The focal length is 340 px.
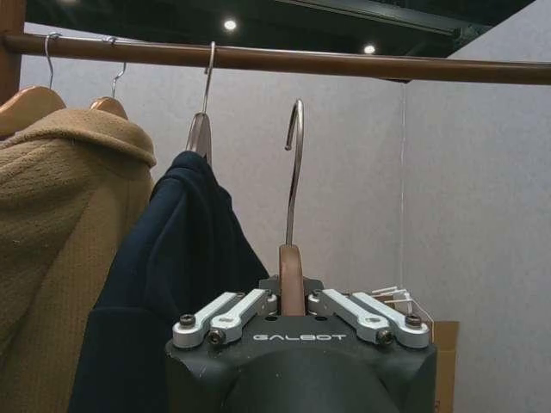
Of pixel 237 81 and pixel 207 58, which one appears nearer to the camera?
pixel 207 58

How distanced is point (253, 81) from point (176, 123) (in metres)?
0.54

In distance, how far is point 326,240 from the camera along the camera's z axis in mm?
2142

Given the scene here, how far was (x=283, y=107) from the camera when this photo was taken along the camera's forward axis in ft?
6.87

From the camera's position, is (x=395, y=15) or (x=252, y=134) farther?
(x=395, y=15)

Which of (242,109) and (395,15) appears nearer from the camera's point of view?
(242,109)

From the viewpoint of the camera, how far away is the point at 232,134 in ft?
6.69

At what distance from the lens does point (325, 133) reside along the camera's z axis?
7.031 feet

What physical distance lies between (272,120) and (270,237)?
72.5cm

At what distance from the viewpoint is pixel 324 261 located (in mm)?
2135

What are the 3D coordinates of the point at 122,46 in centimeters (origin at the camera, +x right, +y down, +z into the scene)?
(-17.9, -19.4, 40.0)

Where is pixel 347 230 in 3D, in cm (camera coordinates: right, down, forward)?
(47.6, 13.5, 216.7)

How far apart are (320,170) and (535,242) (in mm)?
1323

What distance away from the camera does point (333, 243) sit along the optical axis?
7.048 ft

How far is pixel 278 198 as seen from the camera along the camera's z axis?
2087 millimetres

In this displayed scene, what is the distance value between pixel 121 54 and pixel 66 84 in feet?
6.01

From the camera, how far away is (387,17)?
3383mm

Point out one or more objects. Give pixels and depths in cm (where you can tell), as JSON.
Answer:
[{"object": "metal hook", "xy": [295, 163]}, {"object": "hanger", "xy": [291, 280]}, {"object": "tan coat", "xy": [60, 223]}, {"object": "clothes rack", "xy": [344, 62], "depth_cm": 39.4}, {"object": "dark coat", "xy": [171, 285]}]
